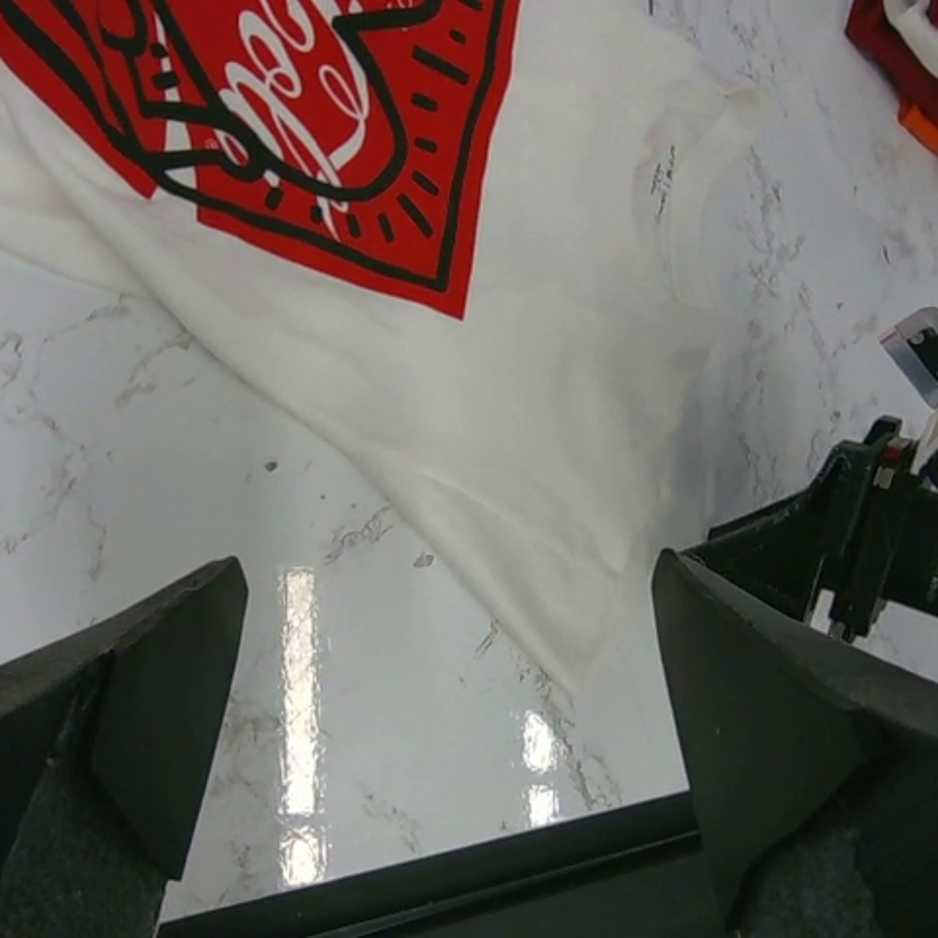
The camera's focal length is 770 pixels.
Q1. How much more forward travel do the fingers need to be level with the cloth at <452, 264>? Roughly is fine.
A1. approximately 10 in

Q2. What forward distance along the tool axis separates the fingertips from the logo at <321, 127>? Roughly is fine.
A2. approximately 11 in

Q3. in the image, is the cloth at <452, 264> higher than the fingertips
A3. yes

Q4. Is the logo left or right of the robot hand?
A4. left

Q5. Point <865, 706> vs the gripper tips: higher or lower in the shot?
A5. lower

